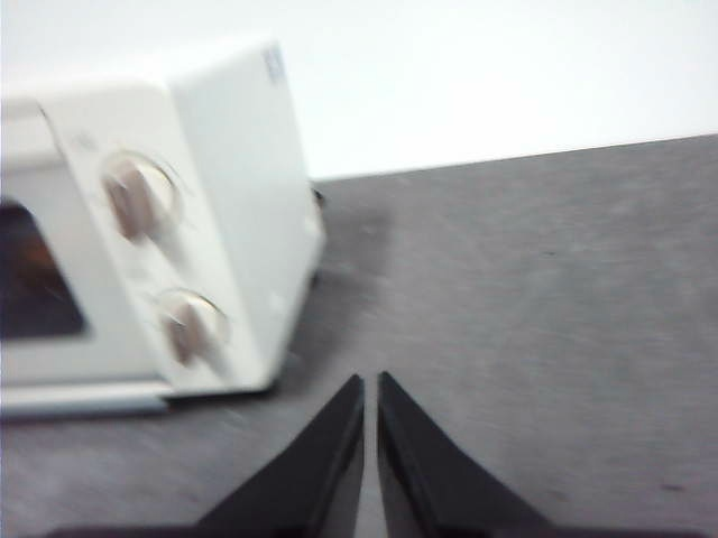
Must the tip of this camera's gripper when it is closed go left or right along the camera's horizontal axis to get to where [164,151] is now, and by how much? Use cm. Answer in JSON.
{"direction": "left", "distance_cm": 9.5}

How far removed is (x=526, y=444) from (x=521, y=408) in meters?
0.03

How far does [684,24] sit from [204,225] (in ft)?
2.08

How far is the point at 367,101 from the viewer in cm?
67.4

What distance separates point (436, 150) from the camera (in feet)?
2.29

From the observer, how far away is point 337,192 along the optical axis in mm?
673

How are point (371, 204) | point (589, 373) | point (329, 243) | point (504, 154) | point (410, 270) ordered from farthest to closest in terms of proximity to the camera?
point (504, 154)
point (371, 204)
point (329, 243)
point (410, 270)
point (589, 373)

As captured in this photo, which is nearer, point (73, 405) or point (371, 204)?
point (73, 405)

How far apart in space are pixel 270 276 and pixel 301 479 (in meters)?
0.25

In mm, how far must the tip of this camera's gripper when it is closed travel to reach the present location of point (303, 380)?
232

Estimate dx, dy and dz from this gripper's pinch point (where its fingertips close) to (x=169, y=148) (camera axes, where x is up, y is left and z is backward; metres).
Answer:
(0.085, 0.092, -0.111)

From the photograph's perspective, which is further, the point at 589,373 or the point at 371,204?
the point at 371,204

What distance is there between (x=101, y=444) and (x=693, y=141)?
0.72 metres

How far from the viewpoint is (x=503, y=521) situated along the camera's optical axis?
0.214 feet

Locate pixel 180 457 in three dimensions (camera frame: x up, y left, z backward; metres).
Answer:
(-0.113, 0.111, -0.300)

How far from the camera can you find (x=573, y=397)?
0.967 feet

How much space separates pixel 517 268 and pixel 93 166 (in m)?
0.33

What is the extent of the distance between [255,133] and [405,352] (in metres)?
0.18

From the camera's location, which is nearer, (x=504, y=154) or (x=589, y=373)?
(x=589, y=373)

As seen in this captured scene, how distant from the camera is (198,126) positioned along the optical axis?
0.24 meters

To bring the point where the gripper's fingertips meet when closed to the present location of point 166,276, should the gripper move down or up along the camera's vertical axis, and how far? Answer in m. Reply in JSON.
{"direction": "up", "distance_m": 0.025}

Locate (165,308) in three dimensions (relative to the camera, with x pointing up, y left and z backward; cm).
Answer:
(-2.3, 11.2, -28.0)

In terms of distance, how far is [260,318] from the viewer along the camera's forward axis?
300 mm

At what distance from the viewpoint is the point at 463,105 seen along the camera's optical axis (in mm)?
666

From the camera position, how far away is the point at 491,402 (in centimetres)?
30.1

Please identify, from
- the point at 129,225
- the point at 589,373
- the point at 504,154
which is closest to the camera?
the point at 129,225

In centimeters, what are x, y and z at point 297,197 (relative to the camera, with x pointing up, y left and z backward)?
(5.5, 5.6, -40.1)
